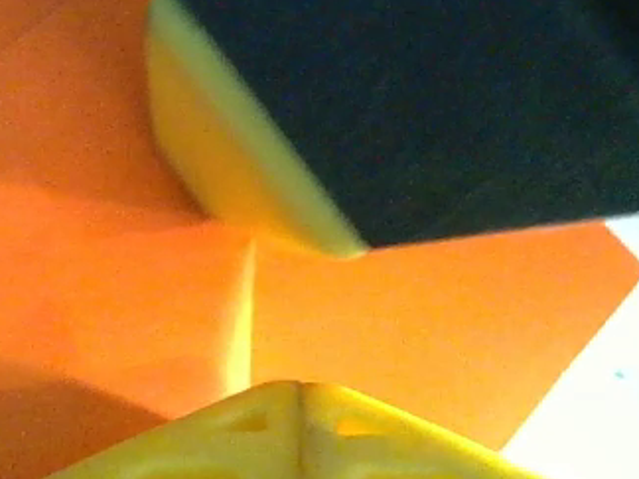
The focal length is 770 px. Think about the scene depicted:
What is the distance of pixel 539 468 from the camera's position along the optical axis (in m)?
0.13

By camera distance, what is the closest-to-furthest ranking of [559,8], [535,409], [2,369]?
[559,8], [2,369], [535,409]

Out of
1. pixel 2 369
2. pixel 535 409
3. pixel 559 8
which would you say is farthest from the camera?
pixel 535 409

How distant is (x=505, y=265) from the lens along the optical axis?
0.13 metres

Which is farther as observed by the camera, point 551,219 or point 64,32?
point 64,32

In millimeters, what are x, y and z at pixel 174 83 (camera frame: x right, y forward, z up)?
(-16, 84, 17)

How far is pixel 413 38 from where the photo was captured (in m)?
0.07

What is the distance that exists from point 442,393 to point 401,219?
2.09 inches

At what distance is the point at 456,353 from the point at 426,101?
6.4 cm

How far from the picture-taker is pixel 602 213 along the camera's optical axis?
0.222 feet

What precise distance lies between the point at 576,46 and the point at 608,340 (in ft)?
0.28

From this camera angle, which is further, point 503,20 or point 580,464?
point 580,464

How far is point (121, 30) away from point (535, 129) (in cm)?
7.1

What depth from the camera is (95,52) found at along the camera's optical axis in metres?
0.11

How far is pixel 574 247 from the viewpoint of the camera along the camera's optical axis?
0.440 feet

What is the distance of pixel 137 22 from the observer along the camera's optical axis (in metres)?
0.11

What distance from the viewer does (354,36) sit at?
6.8 centimetres

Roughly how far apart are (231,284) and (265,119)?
0.130ft

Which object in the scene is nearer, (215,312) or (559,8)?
(559,8)

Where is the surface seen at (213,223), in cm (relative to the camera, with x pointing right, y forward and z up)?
(-1.5, 11.1, 0.2)

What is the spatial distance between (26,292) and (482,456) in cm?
6.0

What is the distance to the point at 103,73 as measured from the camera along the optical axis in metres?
0.11

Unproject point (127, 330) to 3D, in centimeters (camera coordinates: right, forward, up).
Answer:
(-2.6, 10.4, -1.2)
